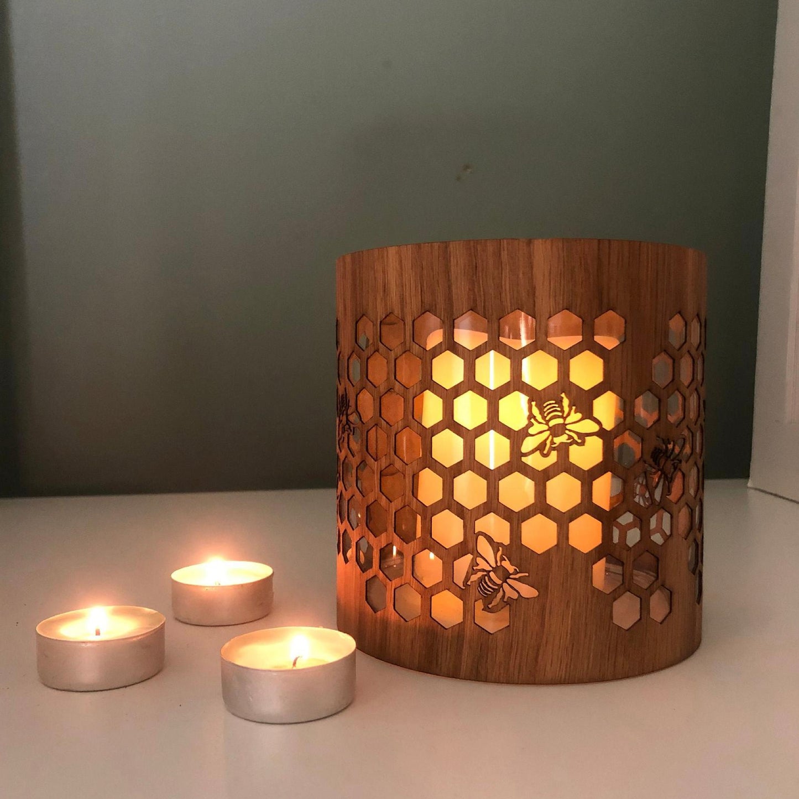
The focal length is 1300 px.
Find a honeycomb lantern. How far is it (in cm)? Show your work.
Position in the image: (522, 456)
Endpoints: (518, 242), (525, 680)
Apparent span = sqrt((525 - 518)^2 + (680 - 242)^2) = 438 px
True span ≈ 13.7 cm
Distance = focal length * true span / apparent span = 1300 * 13.7 / 438 = 40.7 cm
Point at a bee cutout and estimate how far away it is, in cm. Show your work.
Position in the image: (556, 427)
Endpoints: (522, 442), (595, 419)
Apparent span = sqrt((595 - 522)^2 + (442 - 419)^2) = 77 px
True span ≈ 2.4 cm
Distance = focal length * true span / apparent span = 1300 * 2.4 / 77 = 40.5 cm
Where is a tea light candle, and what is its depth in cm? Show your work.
Position in the image: (288, 673)
Endpoints: (223, 680), (354, 667)
Apparent span = sqrt((354 - 223)^2 + (680 - 667)^2) = 132 px
True span ≈ 3.8 cm
Distance = focal length * true span / apparent span = 1300 * 3.8 / 132 = 37.4 cm
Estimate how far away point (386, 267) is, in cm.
41.3
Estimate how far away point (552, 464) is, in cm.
40.2
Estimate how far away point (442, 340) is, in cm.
40.6
